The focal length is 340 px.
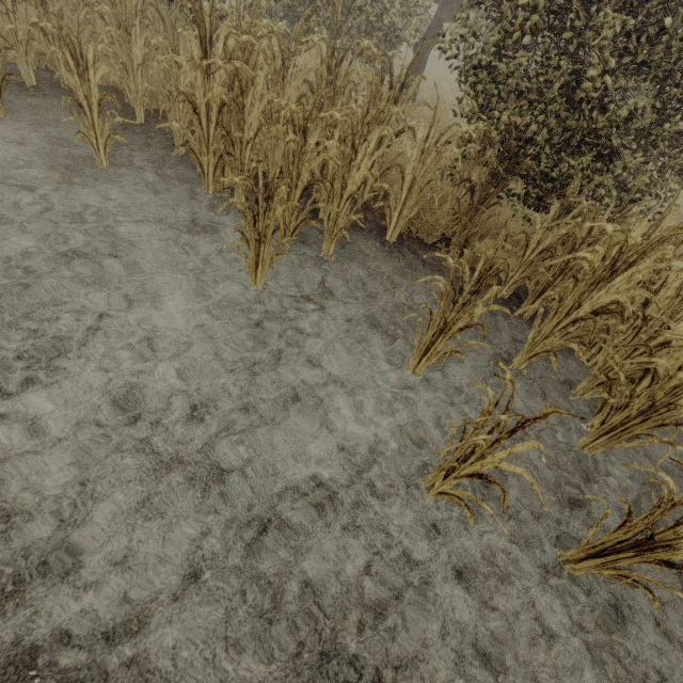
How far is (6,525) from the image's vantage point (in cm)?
169

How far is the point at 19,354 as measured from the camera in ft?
7.46

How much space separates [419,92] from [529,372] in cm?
1067

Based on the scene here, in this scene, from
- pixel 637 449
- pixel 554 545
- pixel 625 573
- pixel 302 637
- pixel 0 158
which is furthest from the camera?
pixel 0 158

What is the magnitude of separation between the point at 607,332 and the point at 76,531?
15.4 feet

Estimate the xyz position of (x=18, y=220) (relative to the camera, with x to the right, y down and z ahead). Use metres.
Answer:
(-2.90, -1.09, 3.07)

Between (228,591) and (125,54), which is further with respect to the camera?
(125,54)

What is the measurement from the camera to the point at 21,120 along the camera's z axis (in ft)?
13.8

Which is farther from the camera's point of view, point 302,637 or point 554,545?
point 554,545

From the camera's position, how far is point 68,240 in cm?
308

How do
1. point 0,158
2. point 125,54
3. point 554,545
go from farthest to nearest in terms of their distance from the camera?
point 125,54 > point 0,158 > point 554,545

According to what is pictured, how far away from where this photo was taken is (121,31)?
13.8 ft

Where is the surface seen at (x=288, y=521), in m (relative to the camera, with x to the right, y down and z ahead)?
(-0.32, 1.07, 2.04)

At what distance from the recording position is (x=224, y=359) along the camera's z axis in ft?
8.82

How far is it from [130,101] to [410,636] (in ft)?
23.8

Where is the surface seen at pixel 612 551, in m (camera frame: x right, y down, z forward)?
(1.62, 1.26, 2.05)

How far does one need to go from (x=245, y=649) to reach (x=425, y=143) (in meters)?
4.48

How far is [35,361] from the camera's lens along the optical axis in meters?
2.27

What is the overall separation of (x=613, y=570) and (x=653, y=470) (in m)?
0.64

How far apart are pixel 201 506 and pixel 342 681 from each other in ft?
3.65

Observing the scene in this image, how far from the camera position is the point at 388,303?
3.75 m

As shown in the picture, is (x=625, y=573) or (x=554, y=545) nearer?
(x=625, y=573)

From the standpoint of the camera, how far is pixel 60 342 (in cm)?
241
